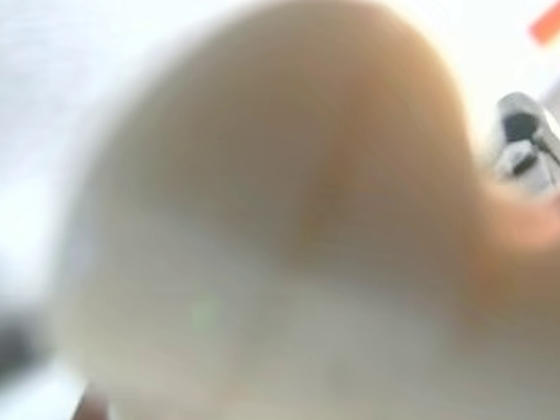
What is the depth value of the surface at [10, 204]?
a: 6.9 inches
b: 12.7 inches
a
Which of the two, the surface at [71, 152] or the surface at [21, 284], is further from the camera?
a: the surface at [71, 152]
b: the surface at [21, 284]
b
Need depth of the surface at [12, 177] from the camera.
a: 10.9 inches
b: 6.5 inches
c: 18.3 inches
b
Give me the range from the camera to the surface at [147, 48].
a: 1.4 inches
b: 2.9 inches
c: 0.7 inches
d: 6.0 inches
d
